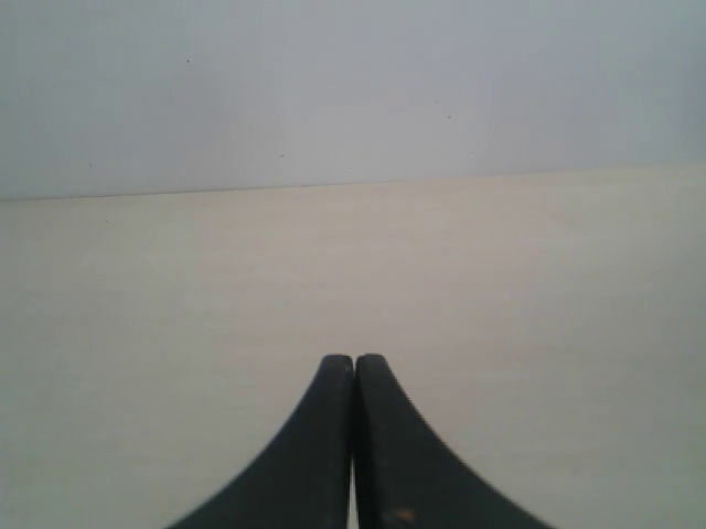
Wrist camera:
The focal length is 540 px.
I'm trying to tell which is farther from the camera, pixel [239, 197] or pixel [105, 436].
a) pixel [239, 197]
b) pixel [105, 436]
a
what is distance of pixel [601, 211] to the camera
a) 44in
b) 23in
c) 82in
b
From the viewpoint of this shot, is pixel [475, 47] under 10in away?
a) Yes
b) No
b
i need the depth for pixel [557, 140]
a) 26in
b) 39in
a
is pixel [430, 278] closer than 10in to the camera
a) No
b) Yes
a
i need the depth for pixel [417, 101]
a) 25in
b) 48in
a
